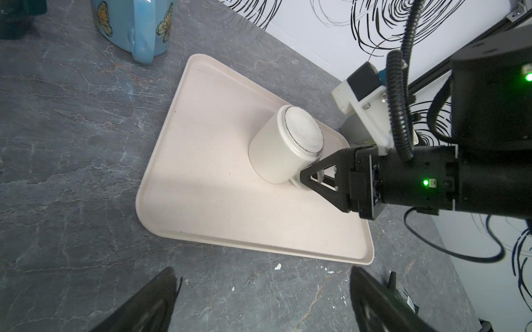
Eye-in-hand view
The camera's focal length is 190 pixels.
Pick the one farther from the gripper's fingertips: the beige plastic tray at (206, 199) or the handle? the handle
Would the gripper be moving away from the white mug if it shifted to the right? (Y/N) N
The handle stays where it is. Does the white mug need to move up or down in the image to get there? up
